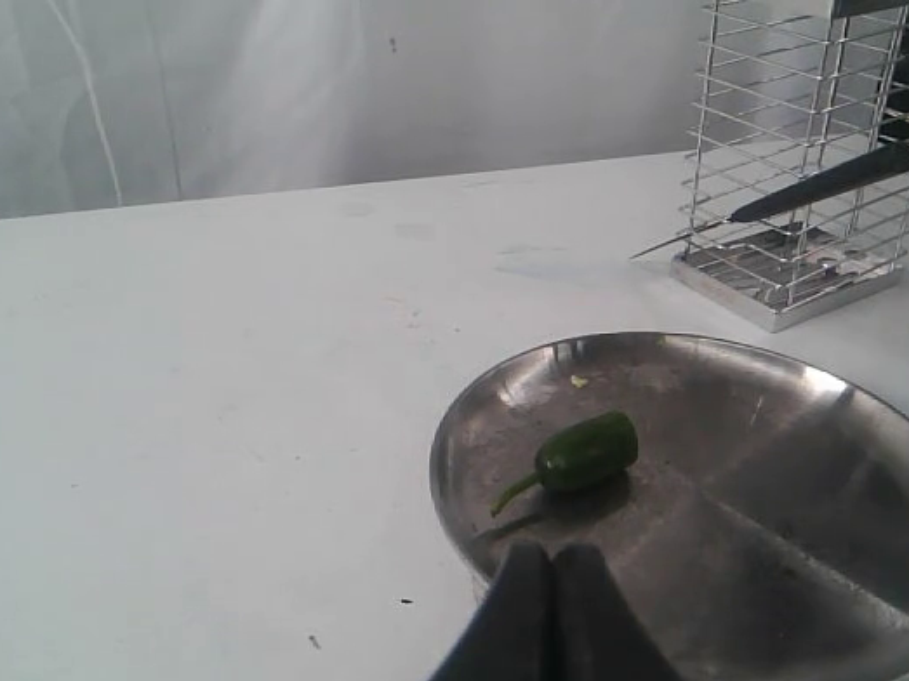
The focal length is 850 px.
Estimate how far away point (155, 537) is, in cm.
35.6
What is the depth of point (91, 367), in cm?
47.1
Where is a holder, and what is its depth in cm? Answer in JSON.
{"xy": [788, 261], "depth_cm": 61.4}
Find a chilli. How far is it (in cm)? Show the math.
Pixel: (586, 450)
Edges: (552, 436), (570, 492)
Apparent size = sqrt((570 - 552)^2 + (492 - 436)^2) = 59 px
Physical size: about 2.8 cm
Depth = focal length * physical size / apparent size = 850 * 2.8 / 59 = 40.3 cm
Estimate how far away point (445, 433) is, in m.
0.42
